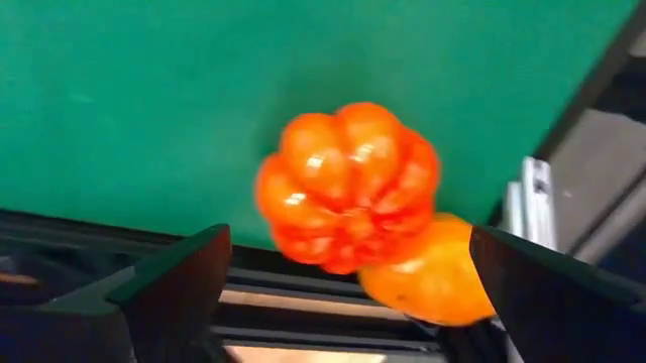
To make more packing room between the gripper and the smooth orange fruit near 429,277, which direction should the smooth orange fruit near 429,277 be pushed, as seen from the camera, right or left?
Right
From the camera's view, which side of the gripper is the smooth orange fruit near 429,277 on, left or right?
Right
